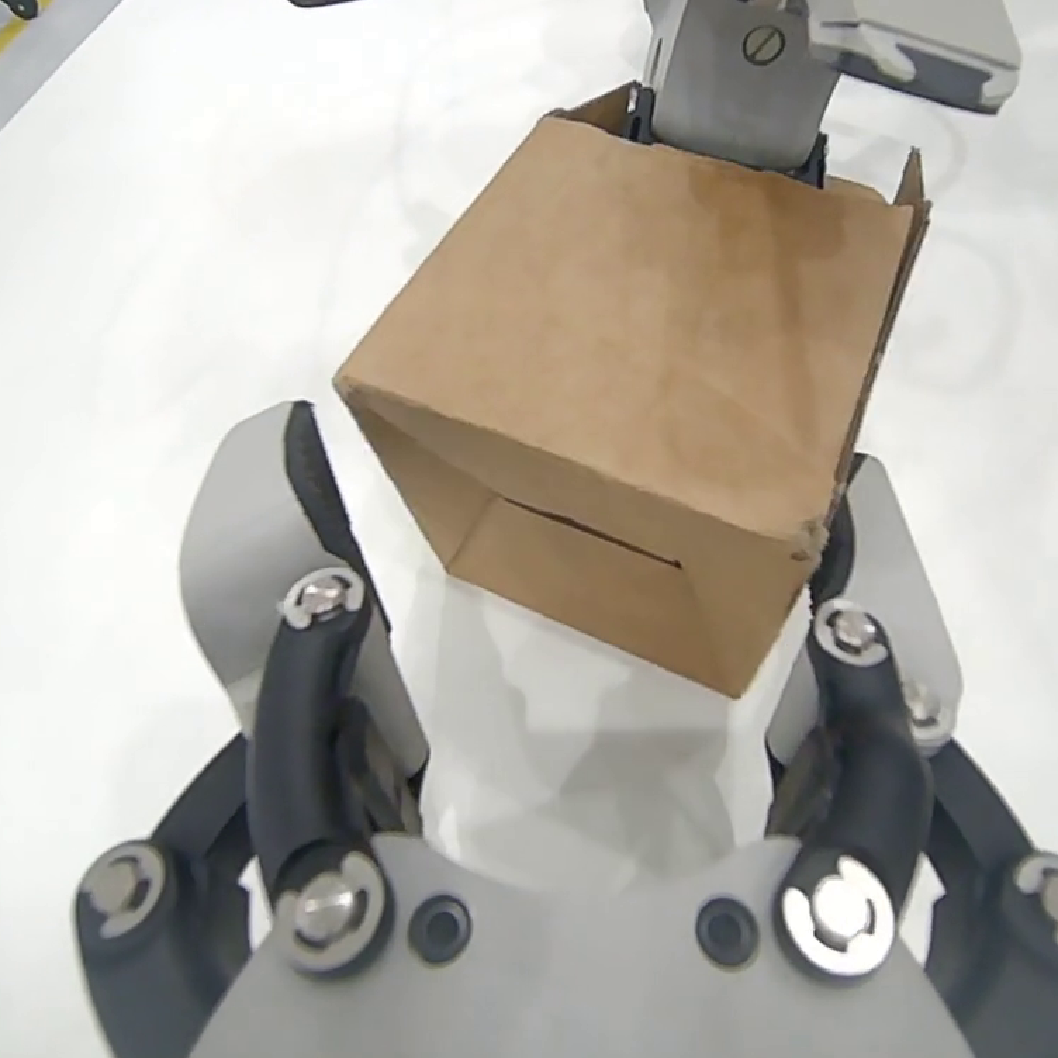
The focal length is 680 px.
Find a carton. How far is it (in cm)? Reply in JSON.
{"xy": [646, 352], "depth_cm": 11.1}
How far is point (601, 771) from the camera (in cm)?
14.8
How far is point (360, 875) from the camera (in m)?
0.058
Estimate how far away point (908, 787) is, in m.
0.071
